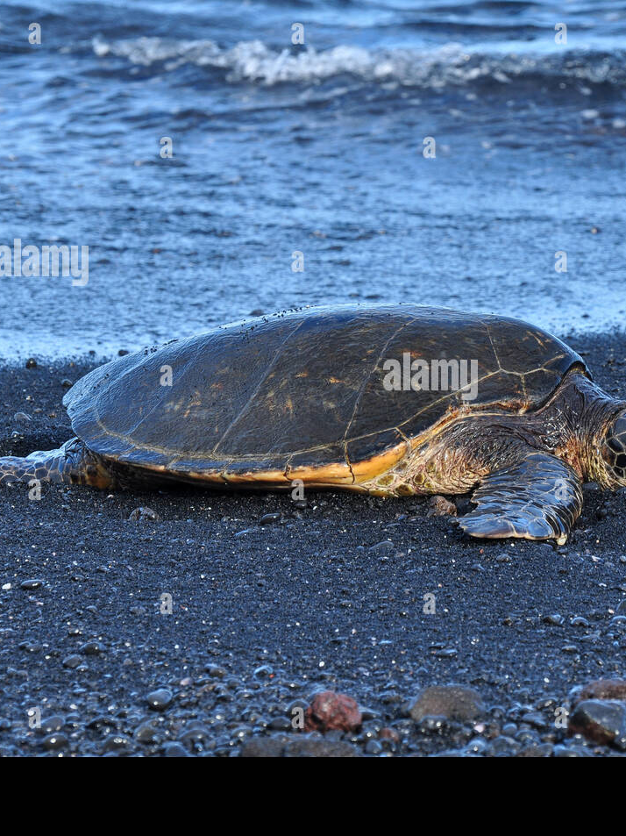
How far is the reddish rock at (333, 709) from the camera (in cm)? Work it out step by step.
Opposite edges: (304, 715), (362, 715)
True size ≈ 15.3 cm
Apparent size = 362 - 304 = 58 px
Focal length ≈ 1060 px
Depth = focal length · true size / apparent size = 1060 · 15.3 / 58 = 279.6 cm
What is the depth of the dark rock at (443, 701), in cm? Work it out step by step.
Opposite edges: (410, 707), (484, 706)
True size ≈ 19.7 cm
Apparent size = √((484 - 410)² + (707 - 706)²) = 74 px
Depth = focal length · true size / apparent size = 1060 · 19.7 / 74 = 282.2 cm
